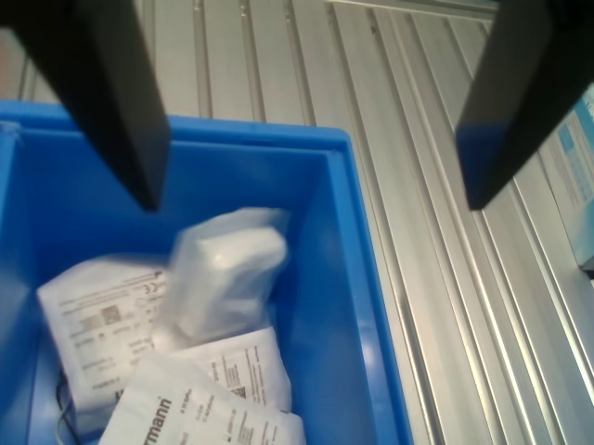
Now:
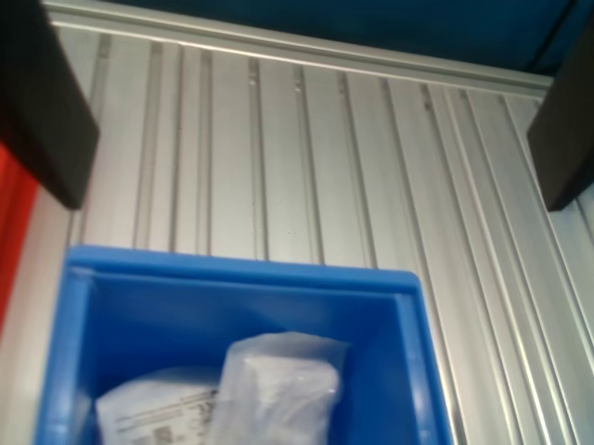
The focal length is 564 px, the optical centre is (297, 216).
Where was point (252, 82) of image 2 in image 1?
[197, 8]
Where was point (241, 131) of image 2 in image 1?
[186, 52]
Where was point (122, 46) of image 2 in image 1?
out of view
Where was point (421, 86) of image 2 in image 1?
[367, 10]
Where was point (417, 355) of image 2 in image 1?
[348, 201]
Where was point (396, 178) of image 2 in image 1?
[344, 94]
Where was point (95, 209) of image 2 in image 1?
hidden
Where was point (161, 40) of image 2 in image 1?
out of view
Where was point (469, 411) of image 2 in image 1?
[420, 298]
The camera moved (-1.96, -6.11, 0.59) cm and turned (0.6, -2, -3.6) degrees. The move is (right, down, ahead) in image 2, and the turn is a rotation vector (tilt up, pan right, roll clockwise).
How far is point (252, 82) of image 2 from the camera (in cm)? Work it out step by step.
In image 1: (197, 8)
Lens distortion: small
Corrected for the turn = (197, 8) rotated by (-0.6, 2, 3.6) degrees = (230, 11)
Shift in y = 11 - 82 = -71 px
Pixels from centre = 11 - 216 = -205 px
Depth = (focal length * move down - pixels from centre * move ahead) / shift = (564 * (-6.11) - (-205) * 0.59) / (-71) = (-3446.04 - (-120.95)) / (-71) = -3325.09 / (-71) = 46.8 cm
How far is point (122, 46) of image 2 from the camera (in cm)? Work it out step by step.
In image 1: out of view, so can't triangulate
Estimated depth ≈ 45.7 cm
